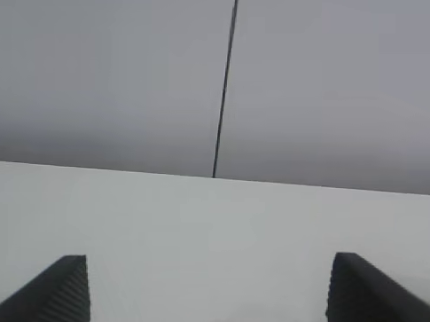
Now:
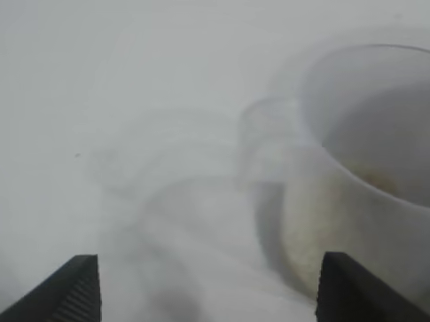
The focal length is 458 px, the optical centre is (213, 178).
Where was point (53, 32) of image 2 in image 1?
[196, 242]
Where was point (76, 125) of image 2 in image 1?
[205, 307]
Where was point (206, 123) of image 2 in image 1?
[283, 321]
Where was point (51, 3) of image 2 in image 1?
[197, 222]
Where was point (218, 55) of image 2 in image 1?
[296, 275]
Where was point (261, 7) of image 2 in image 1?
[328, 246]
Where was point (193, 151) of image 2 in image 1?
out of view
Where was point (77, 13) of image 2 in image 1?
[211, 232]
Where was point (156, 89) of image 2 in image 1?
[255, 291]
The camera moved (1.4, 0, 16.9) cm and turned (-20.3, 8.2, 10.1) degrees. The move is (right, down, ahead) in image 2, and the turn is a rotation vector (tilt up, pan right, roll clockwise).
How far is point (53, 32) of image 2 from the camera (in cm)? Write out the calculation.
In image 1: (196, 242)
Lens distortion: small
Corrected for the turn = (196, 242) rotated by (20.3, -8.2, -10.1) degrees = (126, 86)
Shift in x = 126 - 53 = 73 px
Pixels from centre = 126 - 213 = -87 px
Depth = (focal length * move right - pixels from centre * move ahead) / shift = (458 * 1.4 - (-87) * 16.9) / 73 = (641.2 - (-1470.3)) / 73 = 2111.5 / 73 = 28.9 cm
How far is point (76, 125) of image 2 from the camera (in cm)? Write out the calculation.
In image 1: (205, 307)
Lens distortion: small
Corrected for the turn = (205, 307) rotated by (20.3, -8.2, -10.1) degrees = (148, 148)
Shift in x = 148 - 76 = 72 px
Pixels from centre = 148 - 213 = -65 px
Depth = (focal length * move right - pixels from centre * move ahead) / shift = (458 * 1.4 - (-65) * 16.9) / 72 = (641.2 - (-1098.5)) / 72 = 1739.7 / 72 = 24.2 cm
